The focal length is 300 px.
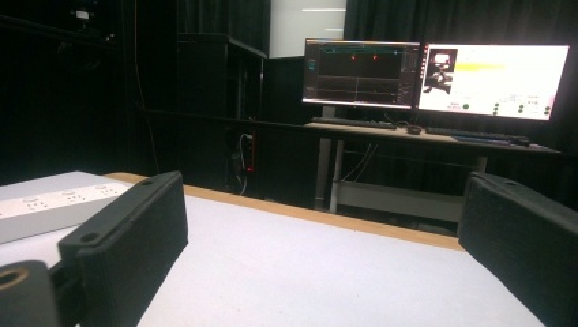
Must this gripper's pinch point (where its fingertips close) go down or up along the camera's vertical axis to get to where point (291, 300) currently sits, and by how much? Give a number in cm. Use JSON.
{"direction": "down", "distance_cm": 12.7}

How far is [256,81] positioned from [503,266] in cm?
239.3

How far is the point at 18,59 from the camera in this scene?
113.7cm

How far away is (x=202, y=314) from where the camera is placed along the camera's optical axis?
259 millimetres

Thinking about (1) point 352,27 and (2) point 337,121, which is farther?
(1) point 352,27

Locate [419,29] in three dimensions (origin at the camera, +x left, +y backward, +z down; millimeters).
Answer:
(-906, -2042, -929)

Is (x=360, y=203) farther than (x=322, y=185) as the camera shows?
Yes

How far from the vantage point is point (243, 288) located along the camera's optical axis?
301 mm

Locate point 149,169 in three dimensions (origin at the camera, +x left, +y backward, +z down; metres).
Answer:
(0.784, -1.664, 0.037)

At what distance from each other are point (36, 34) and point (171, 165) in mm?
796

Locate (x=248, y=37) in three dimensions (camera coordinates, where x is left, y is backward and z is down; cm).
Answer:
(33.0, -245.3, -104.4)

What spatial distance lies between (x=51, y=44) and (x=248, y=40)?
1490mm

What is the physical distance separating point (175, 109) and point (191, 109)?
24.2 cm

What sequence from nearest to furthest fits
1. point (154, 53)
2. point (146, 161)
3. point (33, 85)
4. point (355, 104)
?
point (33, 85) → point (154, 53) → point (146, 161) → point (355, 104)

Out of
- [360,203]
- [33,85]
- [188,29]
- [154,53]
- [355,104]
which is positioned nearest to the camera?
[33,85]

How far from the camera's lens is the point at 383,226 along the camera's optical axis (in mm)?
512

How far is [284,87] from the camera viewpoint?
7.414ft

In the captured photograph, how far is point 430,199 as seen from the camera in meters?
1.744

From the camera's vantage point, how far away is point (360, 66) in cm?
172.2

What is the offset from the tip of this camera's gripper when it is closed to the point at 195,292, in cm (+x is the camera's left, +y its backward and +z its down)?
(9.9, -17.5, 11.9)

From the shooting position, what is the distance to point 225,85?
1725 millimetres

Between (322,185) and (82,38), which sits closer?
(82,38)

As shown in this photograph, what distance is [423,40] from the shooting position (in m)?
2.038

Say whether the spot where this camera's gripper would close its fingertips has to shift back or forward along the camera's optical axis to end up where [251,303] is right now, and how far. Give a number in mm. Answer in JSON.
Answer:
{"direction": "forward", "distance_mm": 167}

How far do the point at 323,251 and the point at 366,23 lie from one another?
2.157 meters

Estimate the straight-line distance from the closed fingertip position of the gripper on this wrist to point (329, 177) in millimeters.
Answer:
1980

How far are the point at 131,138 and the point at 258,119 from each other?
108.1 cm
